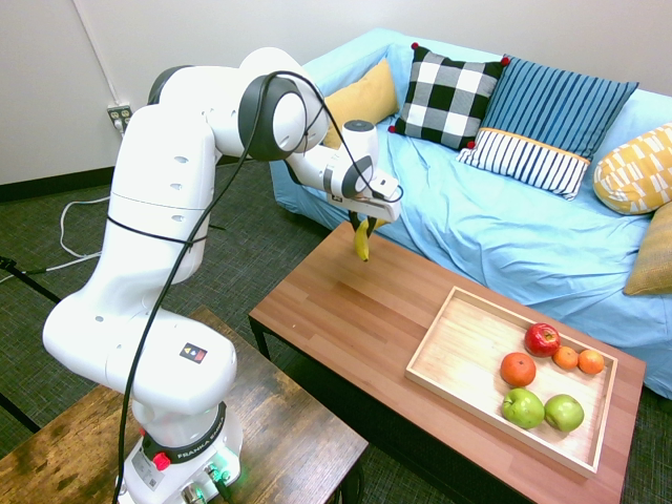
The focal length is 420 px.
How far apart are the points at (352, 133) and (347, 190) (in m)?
0.12
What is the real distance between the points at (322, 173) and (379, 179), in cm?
17.5
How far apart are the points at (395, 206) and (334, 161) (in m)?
0.22
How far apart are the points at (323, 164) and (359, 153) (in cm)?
7.9
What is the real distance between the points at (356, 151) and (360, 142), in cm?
2.4
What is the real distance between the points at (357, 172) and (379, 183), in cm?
14.3
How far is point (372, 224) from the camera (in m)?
1.13
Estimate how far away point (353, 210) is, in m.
1.13
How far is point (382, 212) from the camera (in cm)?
106.7
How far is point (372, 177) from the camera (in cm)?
93.0
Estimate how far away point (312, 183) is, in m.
0.93
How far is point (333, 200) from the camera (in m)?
1.12
